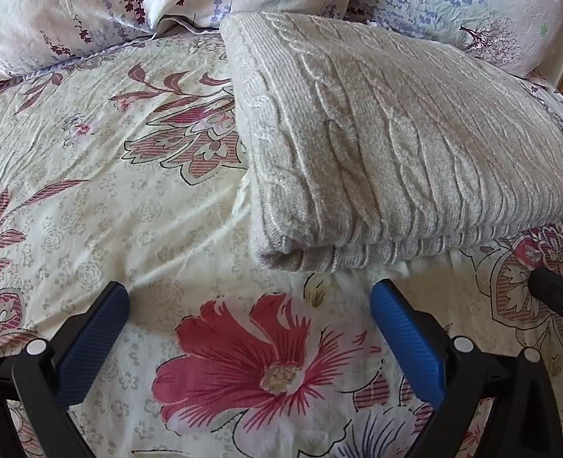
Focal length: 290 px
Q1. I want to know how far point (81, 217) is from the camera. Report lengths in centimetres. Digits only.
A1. 12.0

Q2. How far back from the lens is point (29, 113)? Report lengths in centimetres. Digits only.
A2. 17.1

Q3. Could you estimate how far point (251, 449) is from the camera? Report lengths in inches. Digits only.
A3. 3.1

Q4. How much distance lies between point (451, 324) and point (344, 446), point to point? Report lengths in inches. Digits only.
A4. 2.7

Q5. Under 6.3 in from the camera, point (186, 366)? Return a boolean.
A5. True

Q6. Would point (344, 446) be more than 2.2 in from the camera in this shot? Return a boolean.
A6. True

